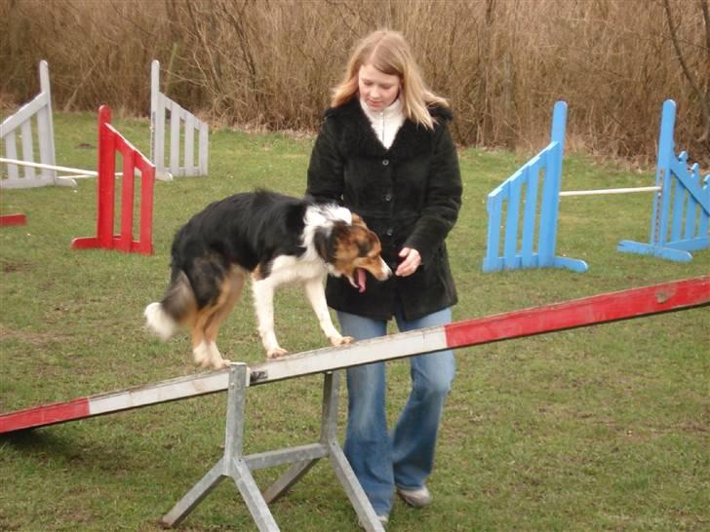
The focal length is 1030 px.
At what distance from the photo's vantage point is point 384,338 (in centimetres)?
355

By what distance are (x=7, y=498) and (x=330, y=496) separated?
142 cm

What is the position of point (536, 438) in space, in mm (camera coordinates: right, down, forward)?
(958, 912, 5449)

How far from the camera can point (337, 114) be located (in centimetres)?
422

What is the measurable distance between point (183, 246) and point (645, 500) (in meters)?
2.37

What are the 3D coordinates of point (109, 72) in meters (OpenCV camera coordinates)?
(-4.96, -3.92, 20.94)

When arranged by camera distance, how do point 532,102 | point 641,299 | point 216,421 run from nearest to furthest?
1. point 641,299
2. point 216,421
3. point 532,102

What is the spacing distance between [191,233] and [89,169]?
1142cm

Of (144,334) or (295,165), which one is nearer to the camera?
(144,334)

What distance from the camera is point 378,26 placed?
18141 millimetres

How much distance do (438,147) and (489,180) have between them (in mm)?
10543

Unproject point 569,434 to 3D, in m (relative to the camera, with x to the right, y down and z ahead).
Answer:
(1.15, 0.90, 5.54)

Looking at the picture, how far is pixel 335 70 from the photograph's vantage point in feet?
59.9

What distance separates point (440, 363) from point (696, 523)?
139cm

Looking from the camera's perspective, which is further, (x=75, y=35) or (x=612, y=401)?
(x=75, y=35)

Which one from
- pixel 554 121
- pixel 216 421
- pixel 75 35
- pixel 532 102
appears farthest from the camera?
pixel 75 35

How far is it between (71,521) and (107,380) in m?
1.88

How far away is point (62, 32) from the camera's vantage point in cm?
2156

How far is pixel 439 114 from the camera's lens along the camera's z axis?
4234 millimetres

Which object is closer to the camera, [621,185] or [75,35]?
[621,185]

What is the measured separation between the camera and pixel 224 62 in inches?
754

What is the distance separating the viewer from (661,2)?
1548 cm

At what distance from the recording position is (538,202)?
13.6 metres
